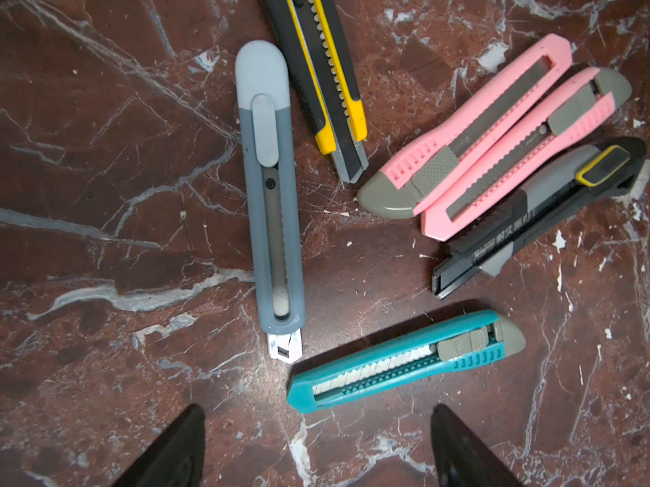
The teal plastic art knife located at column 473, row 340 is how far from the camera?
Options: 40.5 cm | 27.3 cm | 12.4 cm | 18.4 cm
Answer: 18.4 cm
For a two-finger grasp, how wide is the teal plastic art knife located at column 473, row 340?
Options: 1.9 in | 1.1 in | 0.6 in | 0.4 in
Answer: 1.1 in
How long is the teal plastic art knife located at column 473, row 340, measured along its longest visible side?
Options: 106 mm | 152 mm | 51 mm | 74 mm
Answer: 152 mm
